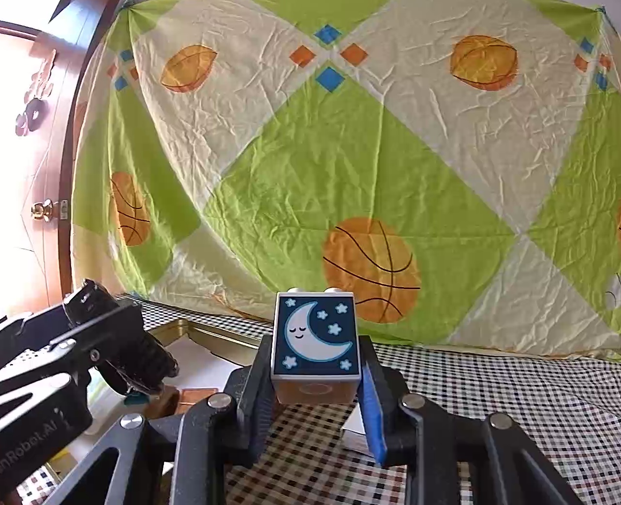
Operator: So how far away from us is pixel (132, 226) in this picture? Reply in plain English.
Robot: Roughly 550 mm.
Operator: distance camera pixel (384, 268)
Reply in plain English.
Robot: Somewhere near 434 mm.
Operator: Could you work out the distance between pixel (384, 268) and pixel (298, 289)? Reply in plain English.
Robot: Around 142 mm, point to point.
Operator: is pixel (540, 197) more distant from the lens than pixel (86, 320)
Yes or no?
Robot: yes
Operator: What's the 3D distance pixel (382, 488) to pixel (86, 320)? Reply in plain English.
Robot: Approximately 239 mm.
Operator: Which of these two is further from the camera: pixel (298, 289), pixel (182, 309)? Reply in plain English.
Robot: Pixel (182, 309).
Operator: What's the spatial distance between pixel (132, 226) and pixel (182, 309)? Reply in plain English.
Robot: Straight line: 207 mm.
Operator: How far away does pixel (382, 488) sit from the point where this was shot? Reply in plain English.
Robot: 178 mm or so.
